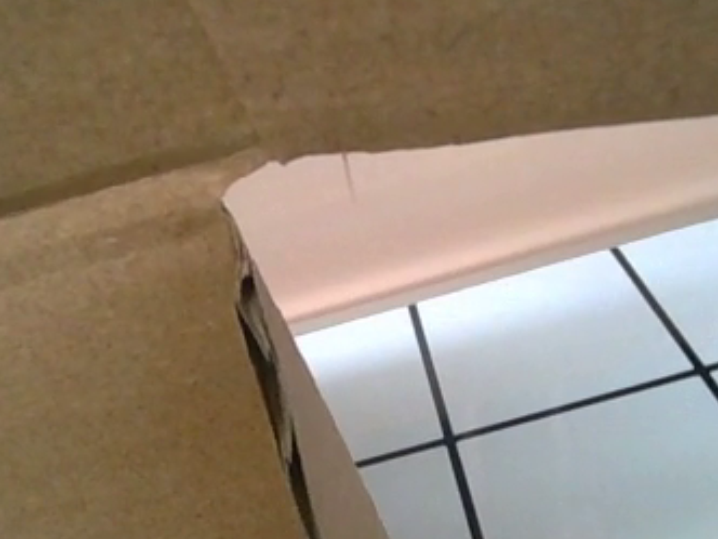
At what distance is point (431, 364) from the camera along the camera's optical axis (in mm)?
372

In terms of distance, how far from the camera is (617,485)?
290 mm

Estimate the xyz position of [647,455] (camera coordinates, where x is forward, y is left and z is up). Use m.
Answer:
(0.298, -0.101, -0.065)

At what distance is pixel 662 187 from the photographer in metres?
0.432

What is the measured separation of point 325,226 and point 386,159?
46 mm

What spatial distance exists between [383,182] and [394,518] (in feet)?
0.585

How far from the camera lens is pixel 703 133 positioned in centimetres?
42.6

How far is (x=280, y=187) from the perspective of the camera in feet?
1.374

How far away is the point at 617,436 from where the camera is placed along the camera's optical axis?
309mm

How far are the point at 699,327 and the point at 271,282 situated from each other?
20.6 cm

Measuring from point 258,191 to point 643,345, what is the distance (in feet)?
0.632

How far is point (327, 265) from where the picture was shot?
43.8 centimetres

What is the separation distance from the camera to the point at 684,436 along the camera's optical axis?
30.1 cm

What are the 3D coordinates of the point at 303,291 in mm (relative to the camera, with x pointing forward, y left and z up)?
(439, 28, -11)

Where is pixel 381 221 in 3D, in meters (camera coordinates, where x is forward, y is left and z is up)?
(0.432, -0.011, 0.024)

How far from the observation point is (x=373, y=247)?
0.436 meters
